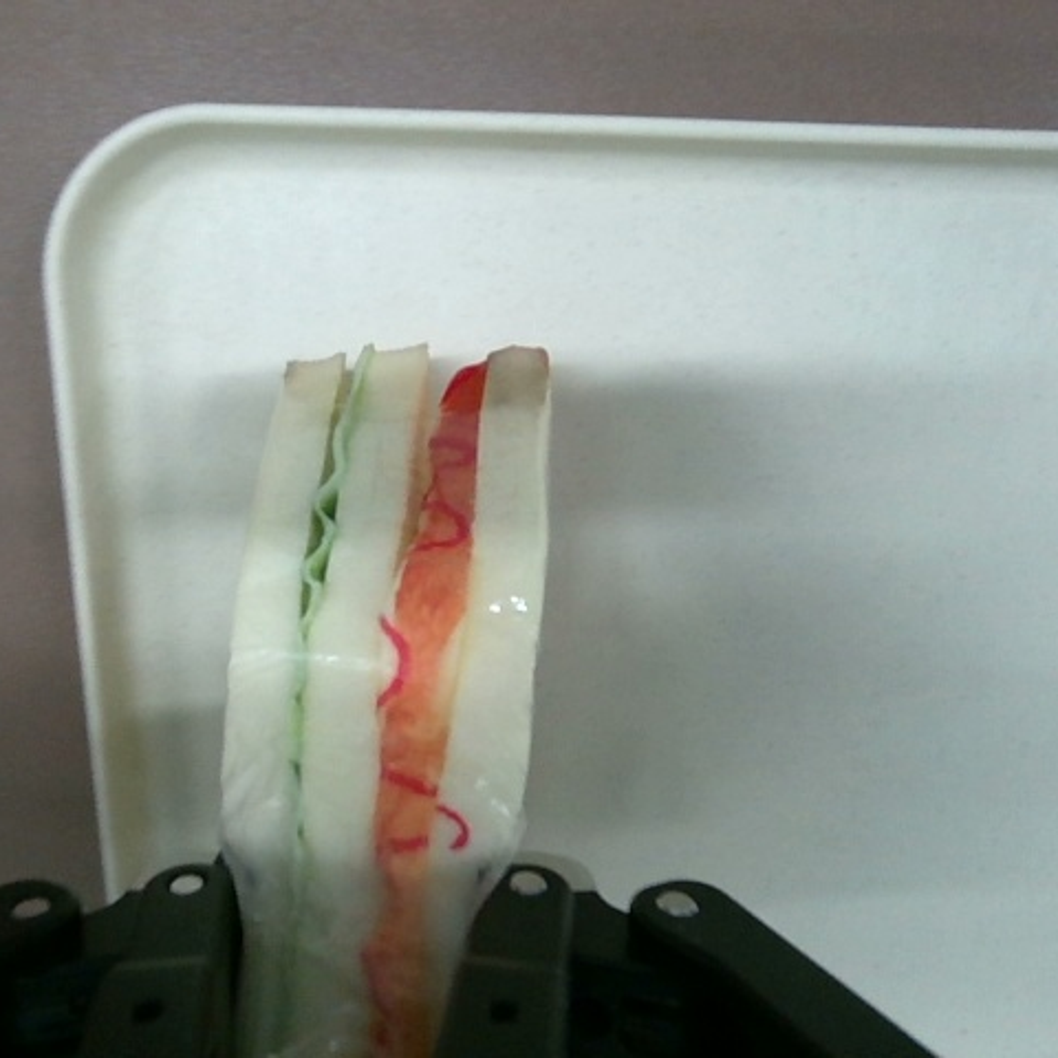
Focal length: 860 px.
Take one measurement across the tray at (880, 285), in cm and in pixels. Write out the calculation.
Physical size ≈ 17.4 cm
Opposite edges: (586, 867), (609, 120)
Size in the image = √((609 − 586)² + (867 − 120)²) = 747 px
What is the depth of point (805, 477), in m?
0.192
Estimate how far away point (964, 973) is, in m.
0.233
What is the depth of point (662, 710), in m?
0.207
